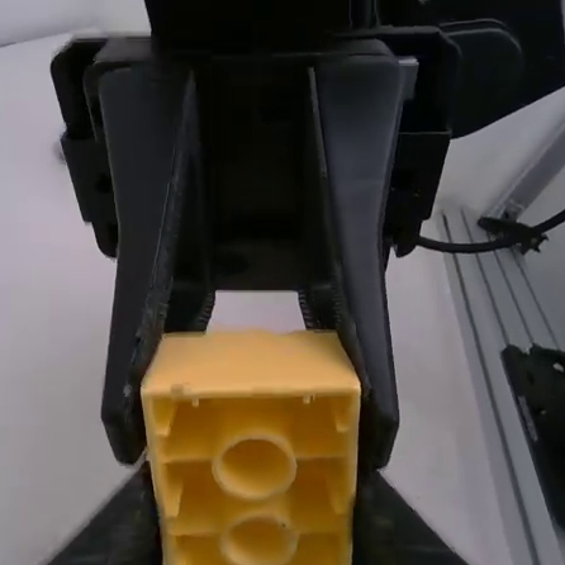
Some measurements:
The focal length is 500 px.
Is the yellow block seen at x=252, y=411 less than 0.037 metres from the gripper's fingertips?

yes

